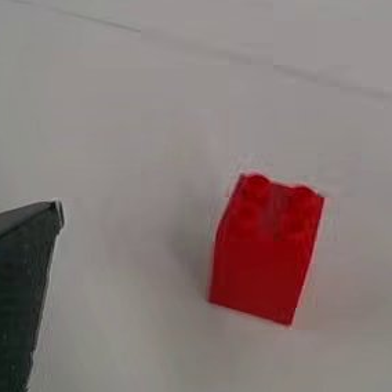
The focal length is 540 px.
| est. length of the red block located at (267, 247) | 4.4 cm. |
| the red block located at (267, 247) span across | 2.9 cm. |
